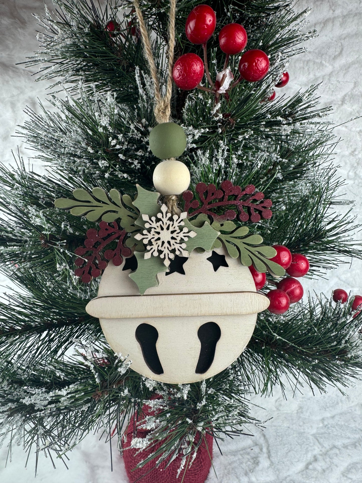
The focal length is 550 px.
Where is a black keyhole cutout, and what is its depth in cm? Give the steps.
Position in the image: (149, 347)
Edge pixels: (143, 323), (157, 373)
Span in the image = √((157 − 143)² + (373 − 323)²) = 52 px
Real span ≈ 2.9 cm
Depth = focal length × real span ÷ span in the image = 550 × 2.9 ÷ 52 = 30.7 cm
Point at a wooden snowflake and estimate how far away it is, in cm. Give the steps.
Position in the image: (165, 235)
Edge pixels: (147, 214), (186, 256)
Span in the image = √((186 − 147)² + (256 − 214)²) = 57 px
Real span ≈ 3.0 cm
Depth = focal length × real span ÷ span in the image = 550 × 3.0 ÷ 57 = 28.9 cm
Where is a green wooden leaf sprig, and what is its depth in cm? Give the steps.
Position in the image: (244, 246)
Edge pixels: (198, 216), (284, 273)
Span in the image = √((284 − 198)² + (273 − 216)²) = 103 px
Real span ≈ 5.6 cm
Depth = focal length × real span ÷ span in the image = 550 × 5.6 ÷ 103 = 29.9 cm
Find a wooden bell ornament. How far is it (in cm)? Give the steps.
Position in the image: (180, 318)
Edge pixels: (102, 325), (267, 306)
Span in the image = √((267 − 102)² + (325 − 306)²) = 166 px
Real span ≈ 9.1 cm
Depth = focal length × real span ÷ span in the image = 550 × 9.1 ÷ 166 = 30.2 cm
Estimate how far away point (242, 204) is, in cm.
30.0
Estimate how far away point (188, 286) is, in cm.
30.1
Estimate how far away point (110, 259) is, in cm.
29.8
